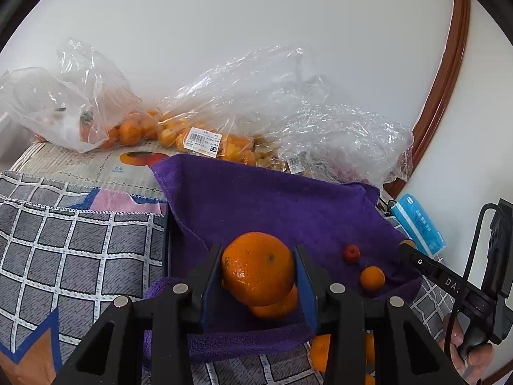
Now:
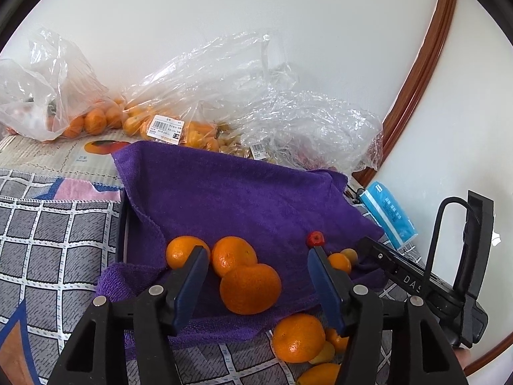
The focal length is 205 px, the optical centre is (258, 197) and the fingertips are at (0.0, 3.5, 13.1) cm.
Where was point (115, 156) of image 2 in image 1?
[154, 169]
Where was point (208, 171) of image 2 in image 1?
[248, 185]
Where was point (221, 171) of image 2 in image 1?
[260, 185]
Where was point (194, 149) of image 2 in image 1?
[233, 163]
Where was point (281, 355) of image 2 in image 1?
[317, 366]
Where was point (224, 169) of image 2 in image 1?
[263, 183]
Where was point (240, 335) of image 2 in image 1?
[281, 347]
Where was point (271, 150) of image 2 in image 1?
[307, 164]
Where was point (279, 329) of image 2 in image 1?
[318, 341]
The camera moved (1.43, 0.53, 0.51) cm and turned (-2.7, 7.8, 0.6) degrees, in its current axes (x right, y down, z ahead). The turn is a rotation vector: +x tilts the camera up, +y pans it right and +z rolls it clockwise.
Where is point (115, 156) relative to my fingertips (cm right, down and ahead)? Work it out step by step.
Match in image 1: (154, 169)
Lens distortion: too large to triangulate
Depth by eye ≈ 18.1 cm
Right of the camera ≈ -15.6 cm
Down from the camera ≈ -4.5 cm
From the fingertips = (right, down, depth) − fingertips = (-15.6, -4.5, 18.1) − (0.0, 3.5, 13.1) = (-15.6, -8.0, 5.0) cm
Between the fingers? no
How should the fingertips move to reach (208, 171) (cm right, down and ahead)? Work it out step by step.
Match in image 1: (248, 185)
Lens distortion: too large to triangulate
Depth by eye ≈ 25.8 cm
Right of the camera ≈ -6.4 cm
Down from the camera ≈ -3.4 cm
From the fingertips = (right, down, depth) − fingertips = (-6.4, -3.4, 25.8) − (0.0, 3.5, 13.1) = (-6.4, -6.9, 12.7) cm
Between the fingers? no
